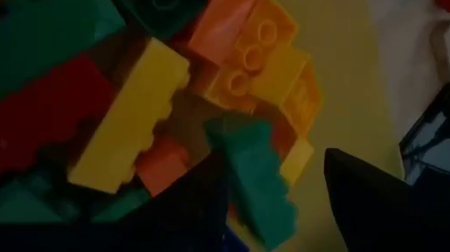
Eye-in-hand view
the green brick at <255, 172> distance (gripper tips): 1.8 centimetres.
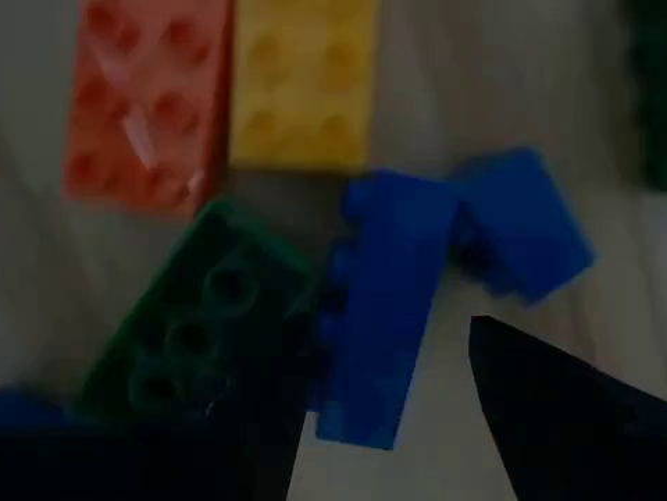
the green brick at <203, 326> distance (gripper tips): 4.7 centimetres.
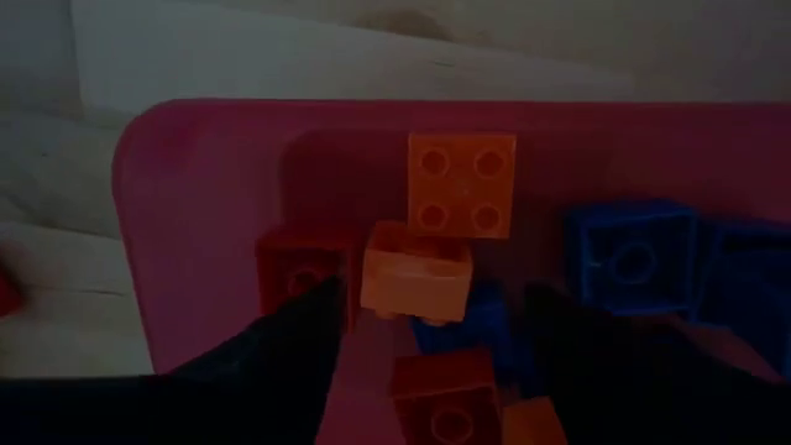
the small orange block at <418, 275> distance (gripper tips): 0.9 centimetres.
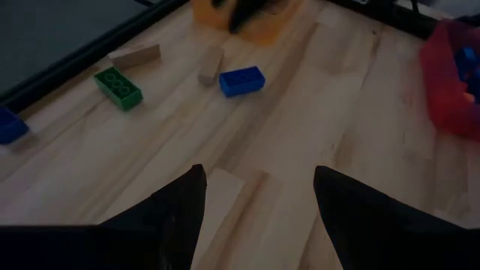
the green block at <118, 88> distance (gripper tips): 29.3 centimetres.
